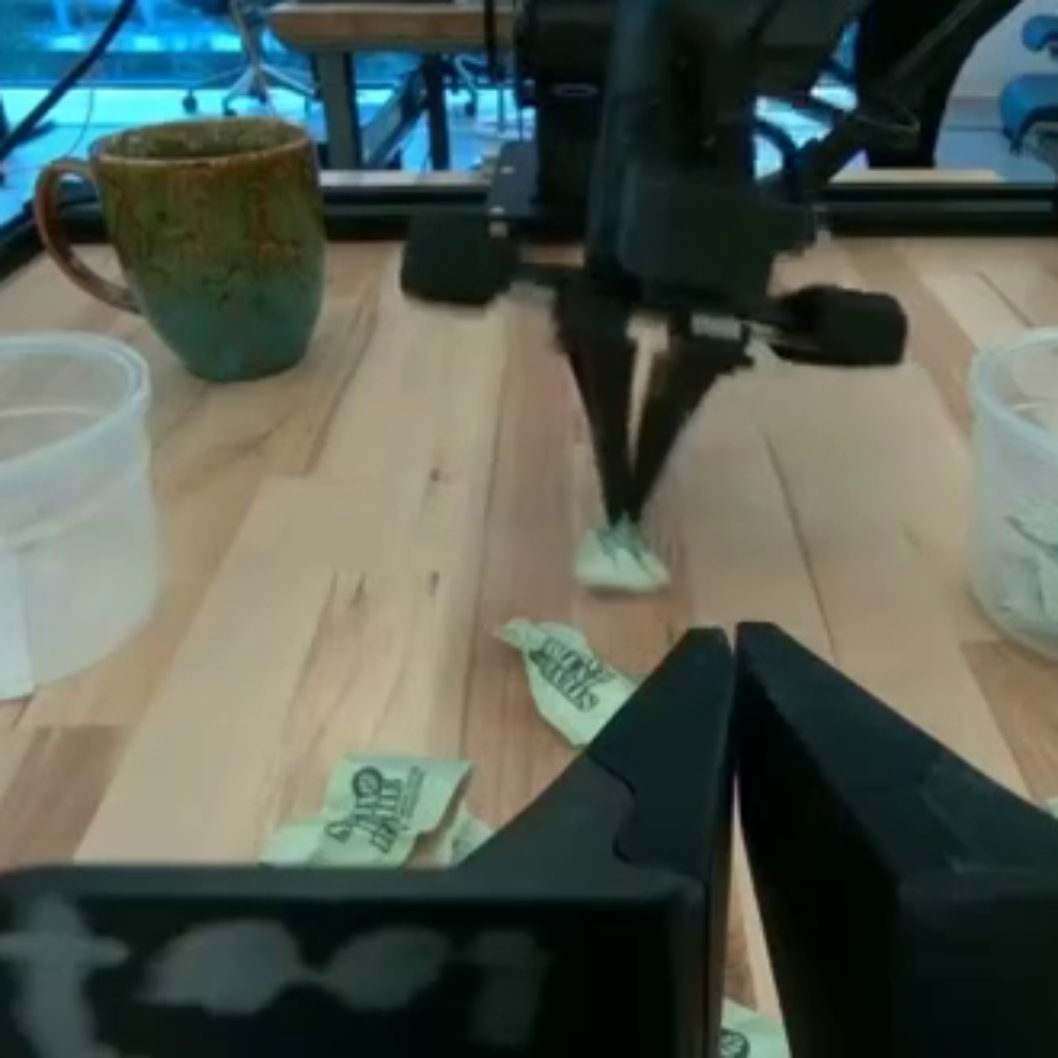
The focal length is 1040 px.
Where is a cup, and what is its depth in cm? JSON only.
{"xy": [206, 181], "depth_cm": 46.9}
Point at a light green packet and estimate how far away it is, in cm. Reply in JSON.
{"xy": [585, 690], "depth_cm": 33.7}
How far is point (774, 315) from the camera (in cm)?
39.0
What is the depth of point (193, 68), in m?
3.87
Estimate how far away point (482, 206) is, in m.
0.76
